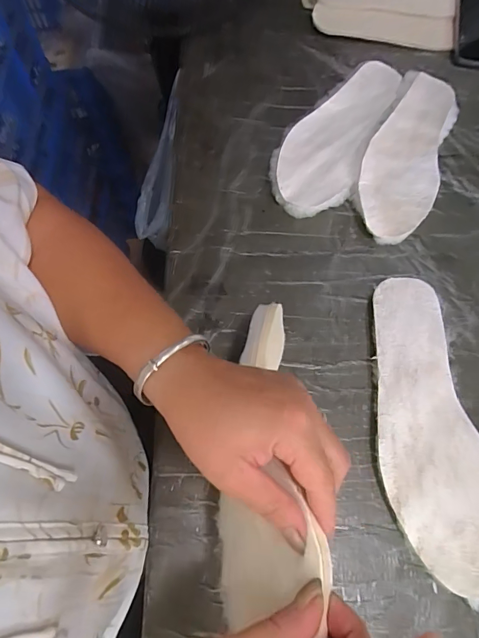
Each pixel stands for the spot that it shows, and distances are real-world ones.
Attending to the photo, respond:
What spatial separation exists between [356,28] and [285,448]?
0.666 m

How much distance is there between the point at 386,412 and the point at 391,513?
3.30 inches

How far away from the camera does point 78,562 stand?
23.5 centimetres

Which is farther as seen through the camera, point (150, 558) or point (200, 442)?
point (150, 558)

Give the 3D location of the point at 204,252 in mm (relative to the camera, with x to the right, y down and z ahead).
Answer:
(-39, -74, 450)

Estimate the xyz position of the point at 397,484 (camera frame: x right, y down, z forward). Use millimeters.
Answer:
(135, 142, 345)

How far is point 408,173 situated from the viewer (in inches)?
19.39

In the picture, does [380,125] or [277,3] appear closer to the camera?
[380,125]

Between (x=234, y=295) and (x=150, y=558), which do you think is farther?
(x=234, y=295)

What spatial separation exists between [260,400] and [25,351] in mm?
134

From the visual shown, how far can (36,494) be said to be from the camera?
0.219 m

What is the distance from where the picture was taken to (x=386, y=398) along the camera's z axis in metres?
0.377

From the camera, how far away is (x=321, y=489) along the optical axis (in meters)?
0.221

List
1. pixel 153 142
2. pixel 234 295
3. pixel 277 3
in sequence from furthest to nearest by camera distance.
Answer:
pixel 153 142 > pixel 277 3 > pixel 234 295

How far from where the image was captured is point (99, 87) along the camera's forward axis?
2.933 ft

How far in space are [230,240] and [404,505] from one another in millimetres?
313

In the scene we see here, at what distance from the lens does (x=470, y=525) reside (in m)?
0.329

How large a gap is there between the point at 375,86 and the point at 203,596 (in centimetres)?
62.5

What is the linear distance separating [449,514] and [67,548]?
292mm

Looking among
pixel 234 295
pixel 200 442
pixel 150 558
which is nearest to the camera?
pixel 200 442

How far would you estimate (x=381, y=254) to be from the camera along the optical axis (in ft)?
1.511

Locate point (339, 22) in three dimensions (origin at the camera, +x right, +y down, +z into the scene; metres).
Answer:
(0.152, -0.451, 0.611)

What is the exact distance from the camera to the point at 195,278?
0.436 metres
